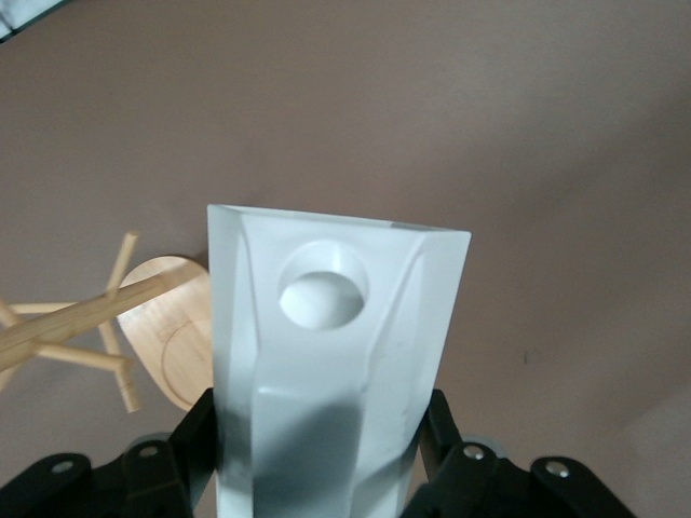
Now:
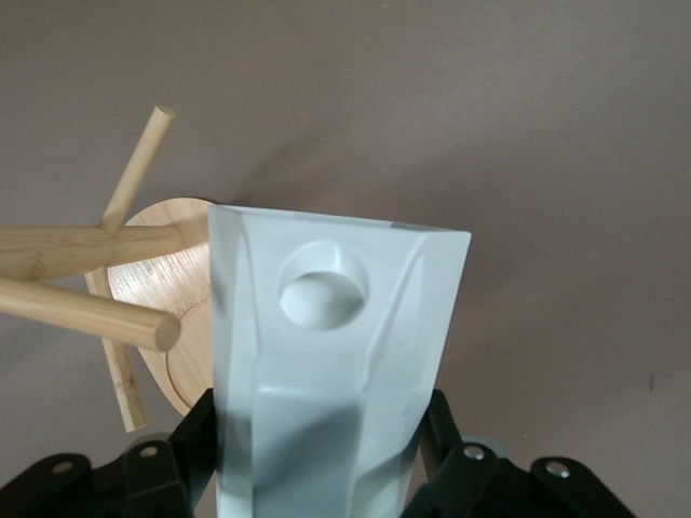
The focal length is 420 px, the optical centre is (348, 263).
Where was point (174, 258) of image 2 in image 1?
[160, 298]
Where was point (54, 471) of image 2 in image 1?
on the gripper
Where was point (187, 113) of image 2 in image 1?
[159, 197]
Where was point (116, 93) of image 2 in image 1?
[109, 188]
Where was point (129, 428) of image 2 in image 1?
[129, 410]
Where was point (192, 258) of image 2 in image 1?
[173, 297]
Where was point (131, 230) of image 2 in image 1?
[125, 291]
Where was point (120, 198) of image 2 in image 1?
[114, 280]
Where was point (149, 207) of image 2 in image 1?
[138, 266]
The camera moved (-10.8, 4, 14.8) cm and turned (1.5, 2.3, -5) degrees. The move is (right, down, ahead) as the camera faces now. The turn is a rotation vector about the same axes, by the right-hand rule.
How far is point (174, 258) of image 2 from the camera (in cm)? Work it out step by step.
Same point in image 1: (160, 298)
Lens distortion: small
Corrected for the turn = (160, 298) rotated by (-1.5, -2.3, 5) degrees = (136, 292)
Disparity in x = 136 - 174 = -38 px
Pixels from centre = 136 - 348 = -212 px
Depth = (focal length · move right - pixels from centre · move ahead) / disparity = (420 · (-10.8) - (-212) · 14.8) / (-38) = (-4536 - (-3137.6)) / (-38) = -1398.4 / (-38) = 36.8 cm
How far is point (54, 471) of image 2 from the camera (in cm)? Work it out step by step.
Same point in image 1: it moves with the camera, so can't triangulate
Depth ≈ 10.0 cm
